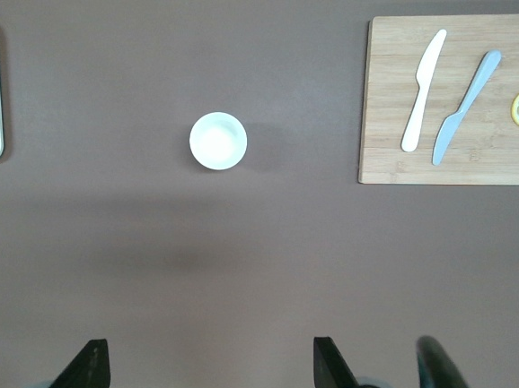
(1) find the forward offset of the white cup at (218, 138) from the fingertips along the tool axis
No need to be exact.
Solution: It's 33 cm.
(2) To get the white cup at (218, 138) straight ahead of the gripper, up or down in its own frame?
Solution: It's up in the gripper's frame.
